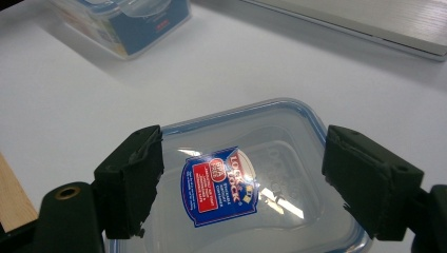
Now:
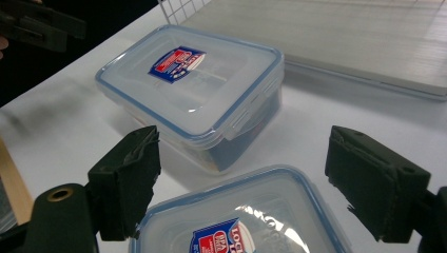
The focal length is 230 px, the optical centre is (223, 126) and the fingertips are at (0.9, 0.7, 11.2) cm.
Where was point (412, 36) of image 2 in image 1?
out of view
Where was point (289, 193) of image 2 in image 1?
[293, 126]
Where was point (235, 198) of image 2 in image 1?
[234, 128]
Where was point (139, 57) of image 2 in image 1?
out of view
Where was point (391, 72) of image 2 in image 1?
[394, 28]
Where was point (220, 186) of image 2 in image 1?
[218, 116]
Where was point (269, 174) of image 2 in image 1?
[272, 107]
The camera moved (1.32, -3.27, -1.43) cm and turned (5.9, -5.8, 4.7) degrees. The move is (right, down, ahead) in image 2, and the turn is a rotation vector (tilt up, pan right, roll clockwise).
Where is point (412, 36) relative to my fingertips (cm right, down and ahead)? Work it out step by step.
In image 1: out of view, so can't triangulate
Depth: about 25.2 cm
Right of the camera: about 21.0 cm
Down from the camera: about -10.0 cm
Offset = (right, down, depth) - fingertips = (21.0, -10.0, 25.2) - (0.9, 0.7, 11.2) = (20.1, -10.7, 14.0) cm
Between the fingers? no
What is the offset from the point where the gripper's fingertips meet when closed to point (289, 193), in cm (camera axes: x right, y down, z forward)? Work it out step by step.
In image 1: (293, 126)
Lens distortion: small
Corrected for the turn = (293, 126) rotated by (-5.9, 5.8, -4.7) degrees = (320, 143)
Parallax in y = 143 - 193 = -50 px
Pixels from centre = 143 - 126 = 17 px
Depth = (focal length * move down - pixels from centre * move ahead) / parallax = (230 * (-3.27) - 17 * (-1.43)) / (-50) = (-752.1 - (-24.31)) / (-50) = -727.79 / (-50) = 14.6 cm
Right of the camera = (x - centre x) * depth / focal length = (289 - 223) * 14.6 / 230 = 4.2 cm
Down from the camera = (y - centre y) * depth / focal length = (193 - 126) * 14.6 / 230 = 4.3 cm
Offset = (right, down, depth) - fingertips = (4.2, 4.3, 14.6) - (0.9, 0.7, 11.2) = (3.3, 3.6, 3.4) cm
Between the fingers? no
